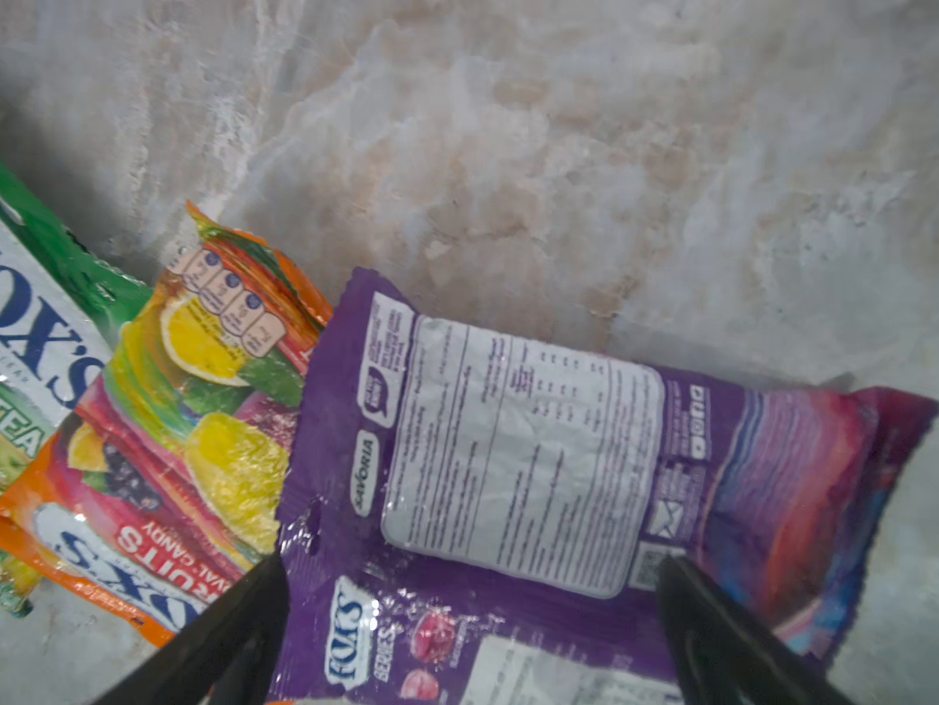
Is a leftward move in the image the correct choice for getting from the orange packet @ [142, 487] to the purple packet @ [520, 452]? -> no
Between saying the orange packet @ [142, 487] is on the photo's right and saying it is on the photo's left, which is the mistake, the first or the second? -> the first
